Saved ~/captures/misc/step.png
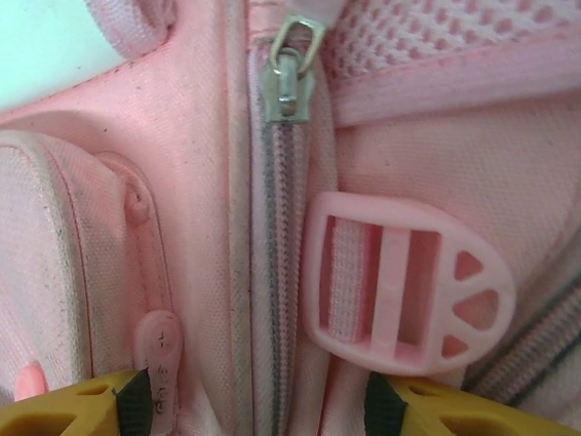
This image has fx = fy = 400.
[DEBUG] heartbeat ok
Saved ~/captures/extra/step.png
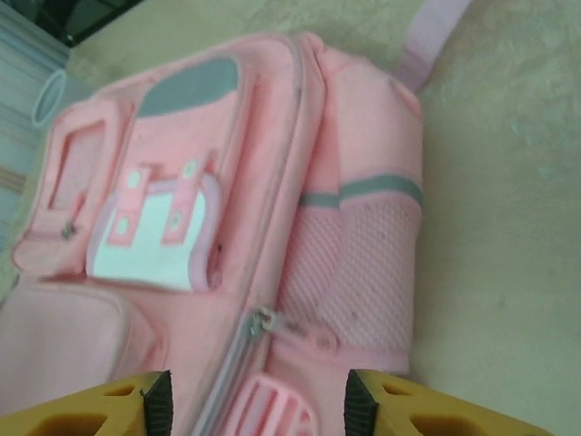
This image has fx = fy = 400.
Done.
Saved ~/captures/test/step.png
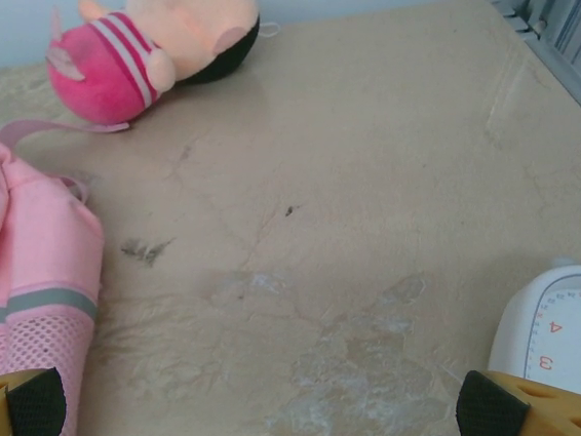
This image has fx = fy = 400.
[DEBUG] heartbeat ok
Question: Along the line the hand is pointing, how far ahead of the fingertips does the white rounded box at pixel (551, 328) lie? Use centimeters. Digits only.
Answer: 7.4

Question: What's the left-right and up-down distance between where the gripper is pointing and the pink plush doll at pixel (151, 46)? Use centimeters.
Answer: left 7.7 and up 7.6

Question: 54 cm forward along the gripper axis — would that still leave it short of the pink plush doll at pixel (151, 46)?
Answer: No.

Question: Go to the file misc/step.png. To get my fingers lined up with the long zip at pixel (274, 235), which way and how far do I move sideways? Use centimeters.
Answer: right 0.2

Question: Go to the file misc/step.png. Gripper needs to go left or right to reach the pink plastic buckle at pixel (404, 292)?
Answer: right

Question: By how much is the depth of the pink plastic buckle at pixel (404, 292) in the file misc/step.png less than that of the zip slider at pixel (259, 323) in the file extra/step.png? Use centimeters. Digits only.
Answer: 11.2

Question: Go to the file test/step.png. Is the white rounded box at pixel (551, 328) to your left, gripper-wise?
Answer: No.

